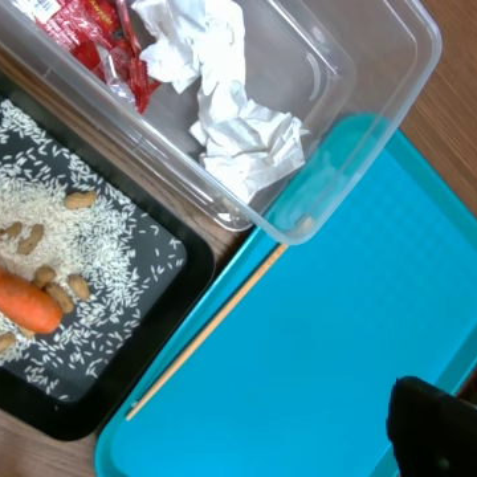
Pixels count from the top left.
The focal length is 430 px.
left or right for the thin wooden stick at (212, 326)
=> Pretty sure it's right.
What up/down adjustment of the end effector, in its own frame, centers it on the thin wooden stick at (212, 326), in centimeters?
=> The up/down offset of the thin wooden stick at (212, 326) from the tool axis, in the gripper's own frame, is 16.4 cm down.
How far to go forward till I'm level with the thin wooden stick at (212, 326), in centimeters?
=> The thin wooden stick at (212, 326) is 23.7 cm ahead.
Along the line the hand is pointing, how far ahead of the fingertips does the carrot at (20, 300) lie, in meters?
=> 0.185 m more.
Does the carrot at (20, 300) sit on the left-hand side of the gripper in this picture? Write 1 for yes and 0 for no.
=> 1
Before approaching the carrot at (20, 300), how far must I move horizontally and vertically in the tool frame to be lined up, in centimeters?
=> In the gripper's own frame, pointing the fingers straight at the carrot at (20, 300) calls for a shift of 11.8 cm left and 10.2 cm down.
